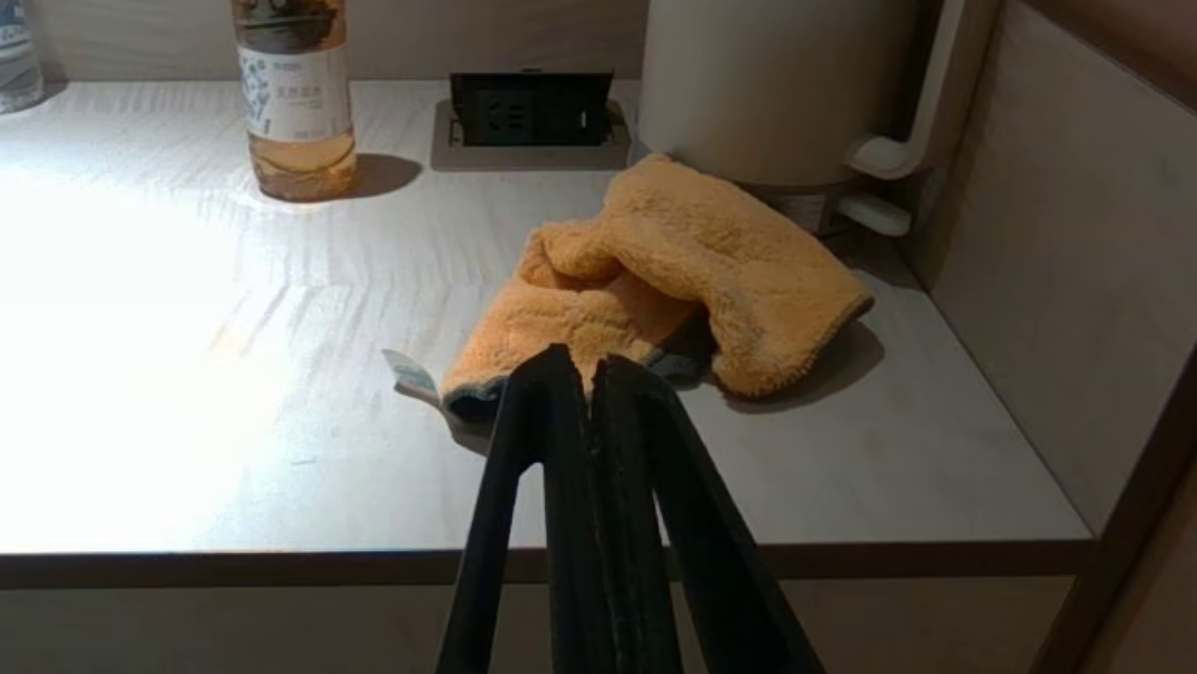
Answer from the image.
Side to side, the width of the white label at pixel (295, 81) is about 59 mm.
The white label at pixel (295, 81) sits 561 mm from the camera.
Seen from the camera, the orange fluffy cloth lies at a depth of 441 mm.
